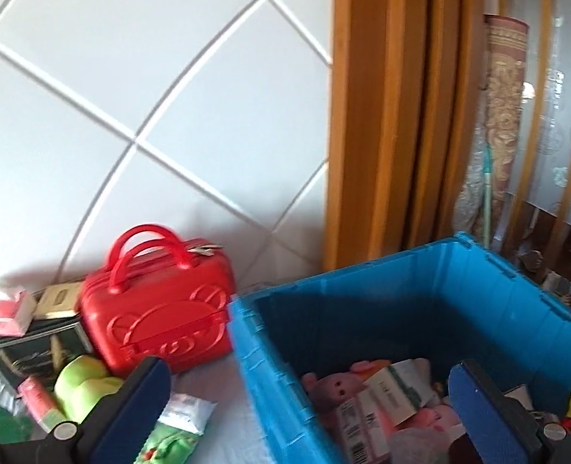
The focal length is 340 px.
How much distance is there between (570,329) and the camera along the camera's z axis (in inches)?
12.95

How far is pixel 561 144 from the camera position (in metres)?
0.985

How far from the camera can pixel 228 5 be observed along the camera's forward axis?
58.5 cm

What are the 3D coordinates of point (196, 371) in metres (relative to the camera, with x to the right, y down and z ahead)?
(-0.191, 0.290, 0.653)

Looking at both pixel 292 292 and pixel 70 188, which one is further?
pixel 70 188

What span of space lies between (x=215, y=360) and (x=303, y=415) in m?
0.474

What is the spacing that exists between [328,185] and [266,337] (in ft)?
1.842

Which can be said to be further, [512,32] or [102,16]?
[512,32]

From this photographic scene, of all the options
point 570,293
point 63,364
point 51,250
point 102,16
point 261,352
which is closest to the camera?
point 261,352

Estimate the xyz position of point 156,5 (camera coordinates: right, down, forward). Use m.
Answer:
(-0.256, -0.446, 0.517)

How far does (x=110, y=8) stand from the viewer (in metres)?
0.473

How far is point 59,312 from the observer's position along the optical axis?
530 mm

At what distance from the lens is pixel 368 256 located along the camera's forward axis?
3.097 ft

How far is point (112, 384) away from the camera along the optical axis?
19.99 inches

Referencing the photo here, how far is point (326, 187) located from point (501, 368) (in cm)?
57.6

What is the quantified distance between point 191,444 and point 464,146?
105.0 centimetres

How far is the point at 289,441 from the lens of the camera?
0.834 ft

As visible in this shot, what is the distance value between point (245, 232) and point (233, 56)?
426 mm

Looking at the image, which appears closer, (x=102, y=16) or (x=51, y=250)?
(x=102, y=16)

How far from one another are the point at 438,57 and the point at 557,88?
0.723 m

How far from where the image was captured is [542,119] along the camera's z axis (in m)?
1.019

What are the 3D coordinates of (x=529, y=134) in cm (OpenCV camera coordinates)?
(96.7, -42.0, 106.0)

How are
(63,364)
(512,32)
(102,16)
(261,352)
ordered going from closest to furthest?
(261,352), (102,16), (63,364), (512,32)
